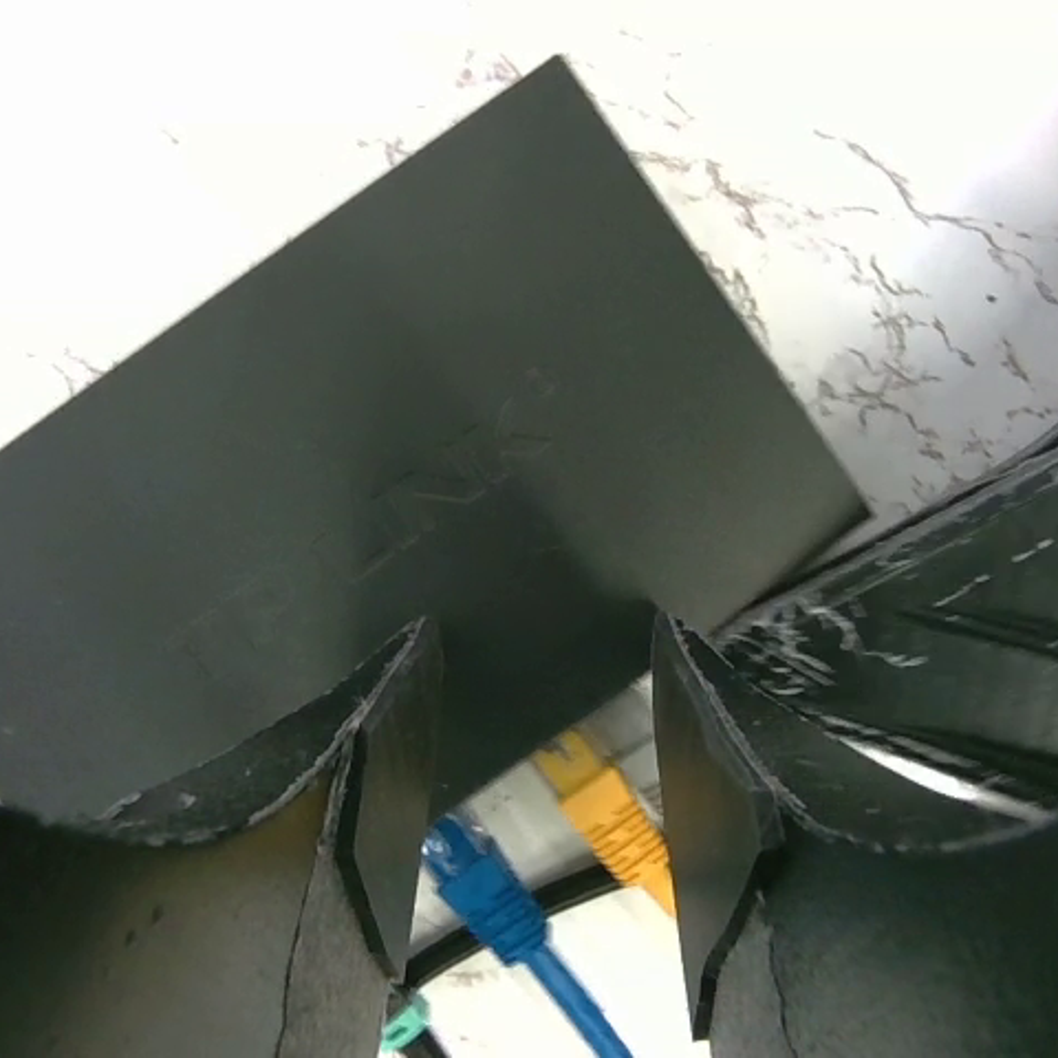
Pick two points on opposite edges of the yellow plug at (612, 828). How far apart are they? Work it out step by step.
Physical span ~ 1.3 cm
Edges: (589, 846), (642, 806)
Apparent span = sqrt((642 - 589)**2 + (846 - 806)**2) = 66 px
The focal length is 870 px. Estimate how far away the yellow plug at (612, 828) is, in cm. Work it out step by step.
Depth = focal length * physical span / apparent span = 870 * 1.3 / 66 = 17.1 cm
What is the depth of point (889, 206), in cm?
17.6
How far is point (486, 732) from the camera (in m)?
0.155
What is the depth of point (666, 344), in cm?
15.4
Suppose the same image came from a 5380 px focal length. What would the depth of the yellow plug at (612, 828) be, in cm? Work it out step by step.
Depth = focal length * physical span / apparent span = 5380 * 1.3 / 66 = 106.0 cm
